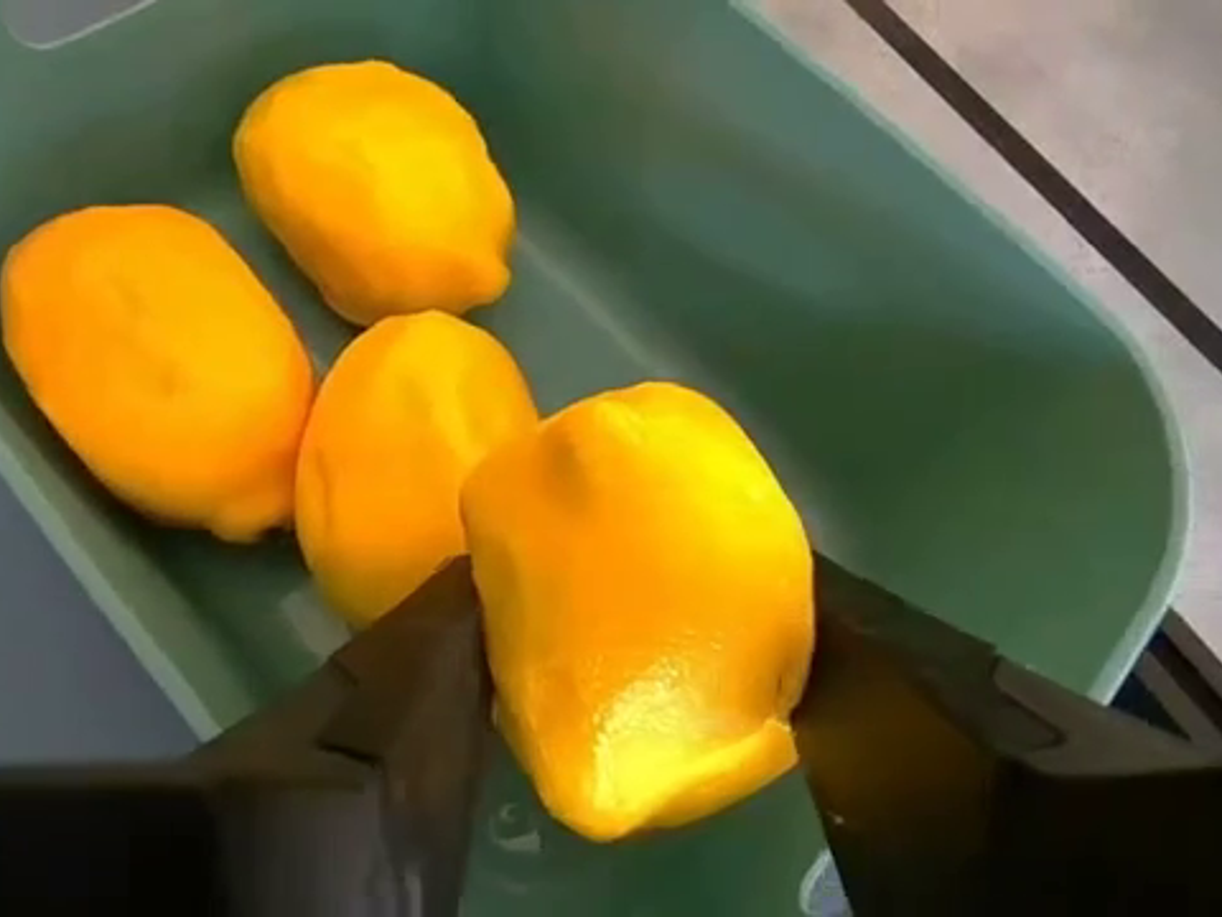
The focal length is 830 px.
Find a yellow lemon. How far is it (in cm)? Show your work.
Pixel: (375, 189)
Opposite edges: (284, 241), (482, 142)
Size in the image = √((482 - 284)² + (241 - 142)²) = 221 px
Physical size ≈ 4.5 cm
Depth = focal length · physical size / size in the image = 830 · 4.5 / 221 = 16.9 cm
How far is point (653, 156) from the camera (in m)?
0.179
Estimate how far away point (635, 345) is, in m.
0.198
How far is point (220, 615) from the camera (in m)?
0.162
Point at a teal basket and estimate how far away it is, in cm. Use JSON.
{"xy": [759, 258], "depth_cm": 17.1}
